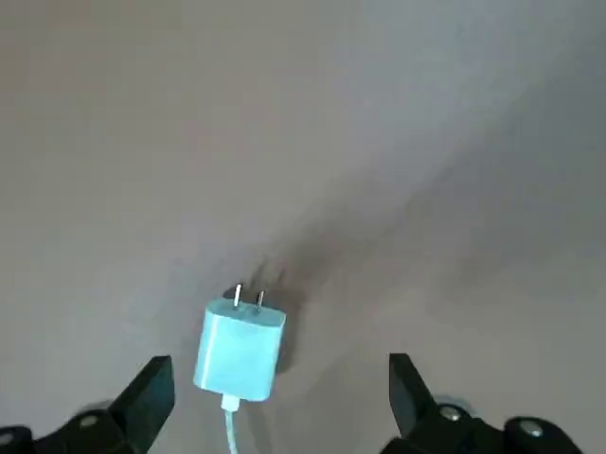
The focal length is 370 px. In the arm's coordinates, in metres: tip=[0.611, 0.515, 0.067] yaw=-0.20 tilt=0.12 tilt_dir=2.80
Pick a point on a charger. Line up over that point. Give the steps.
Charger: at (240, 338)
Spot straight below the gripper: (301, 313)
Error right in the image ≈ -0.028 m
Error up in the image ≈ -0.006 m
Image right, in the arm's axes = (cos(yaw), sin(yaw)) = (cos(-0.20), sin(-0.20)) = (0.980, -0.199)
Image up, in the arm's axes = (-sin(yaw), cos(yaw)) = (0.199, 0.980)
Move = error right · image right + error up · image up = -0.028 · (0.980, -0.199) + (-0.006) · (0.199, 0.980) = (-0.029, 0.000) m
New position = tip + move = (0.611, 0.515) + (-0.029, 0.000) = (0.582, 0.515) m
Distance to move = √((-0.029)² + 0.000²) = 0.029 m
Lined up to begin with (within 0.02 m)? 0.029 ≥ 0.02, so no
